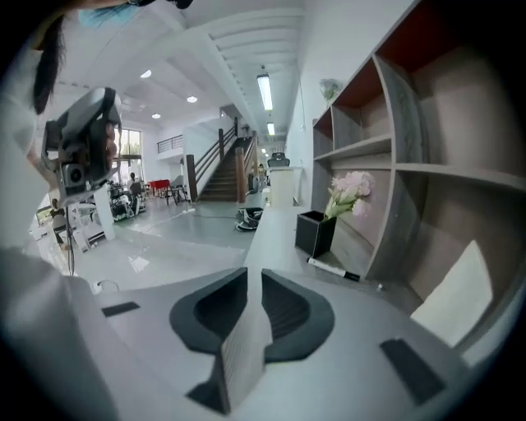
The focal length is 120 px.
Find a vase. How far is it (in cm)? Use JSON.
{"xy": [316, 233], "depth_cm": 31.7}
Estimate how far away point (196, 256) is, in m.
1.185
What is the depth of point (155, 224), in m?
1.736
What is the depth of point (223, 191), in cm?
323.7
